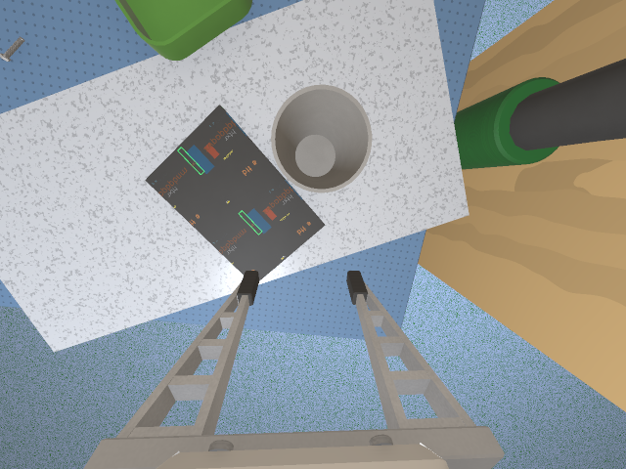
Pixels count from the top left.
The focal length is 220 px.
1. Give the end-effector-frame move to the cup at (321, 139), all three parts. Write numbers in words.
right by two centimetres; up by five centimetres; forward by eighteen centimetres
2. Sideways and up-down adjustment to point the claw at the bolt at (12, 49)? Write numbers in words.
left by twenty-nine centimetres; up by fourteen centimetres
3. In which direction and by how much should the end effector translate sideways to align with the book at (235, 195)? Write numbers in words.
left by eight centimetres
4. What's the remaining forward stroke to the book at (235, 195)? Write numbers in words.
sixteen centimetres
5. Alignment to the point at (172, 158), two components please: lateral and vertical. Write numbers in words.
left by fifteen centimetres; up by three centimetres
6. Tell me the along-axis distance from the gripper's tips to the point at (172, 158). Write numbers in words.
seventeen centimetres
